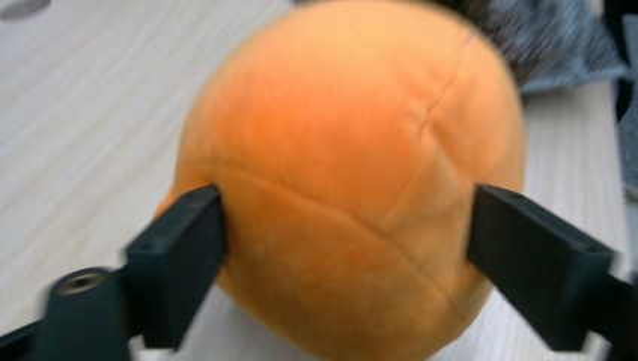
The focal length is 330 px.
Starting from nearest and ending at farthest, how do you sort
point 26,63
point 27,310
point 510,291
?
point 510,291 < point 27,310 < point 26,63

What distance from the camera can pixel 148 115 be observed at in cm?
22.7

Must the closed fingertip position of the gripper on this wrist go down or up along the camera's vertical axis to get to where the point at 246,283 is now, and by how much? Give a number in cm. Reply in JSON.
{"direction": "down", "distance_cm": 2.2}

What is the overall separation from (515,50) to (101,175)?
249mm

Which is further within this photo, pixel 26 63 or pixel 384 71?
pixel 26 63

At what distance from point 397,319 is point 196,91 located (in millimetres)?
214

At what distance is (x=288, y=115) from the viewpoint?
3.11 inches

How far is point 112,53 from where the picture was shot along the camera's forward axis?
274 mm

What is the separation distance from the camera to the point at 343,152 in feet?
0.260

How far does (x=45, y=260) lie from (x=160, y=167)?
0.244ft

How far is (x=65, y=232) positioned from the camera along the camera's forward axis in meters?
0.179

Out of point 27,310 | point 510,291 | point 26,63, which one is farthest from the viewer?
point 26,63

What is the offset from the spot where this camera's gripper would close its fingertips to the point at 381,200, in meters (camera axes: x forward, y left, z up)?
(-0.035, -0.005, 0.003)

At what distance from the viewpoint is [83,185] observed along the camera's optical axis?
19.6cm

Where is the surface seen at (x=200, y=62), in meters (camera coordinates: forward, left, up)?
(0.256, 0.093, 0.093)

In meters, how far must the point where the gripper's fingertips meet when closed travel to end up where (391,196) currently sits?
0.036

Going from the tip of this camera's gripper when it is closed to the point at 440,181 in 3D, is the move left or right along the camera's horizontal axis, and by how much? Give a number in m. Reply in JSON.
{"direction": "right", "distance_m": 0.021}

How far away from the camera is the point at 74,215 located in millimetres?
185

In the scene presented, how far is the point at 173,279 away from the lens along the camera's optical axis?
0.060 m

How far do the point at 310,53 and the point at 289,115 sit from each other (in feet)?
0.070

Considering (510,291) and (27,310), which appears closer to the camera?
(510,291)

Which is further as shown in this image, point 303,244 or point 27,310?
point 27,310

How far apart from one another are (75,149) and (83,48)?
124mm

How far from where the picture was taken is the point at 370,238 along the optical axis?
3.15 inches

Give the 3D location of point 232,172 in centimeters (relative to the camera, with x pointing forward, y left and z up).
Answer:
(8.5, 2.3, 0.2)

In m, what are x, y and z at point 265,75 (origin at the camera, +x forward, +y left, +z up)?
(0.082, 0.013, 0.026)

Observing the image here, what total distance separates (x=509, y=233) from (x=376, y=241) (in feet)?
0.099
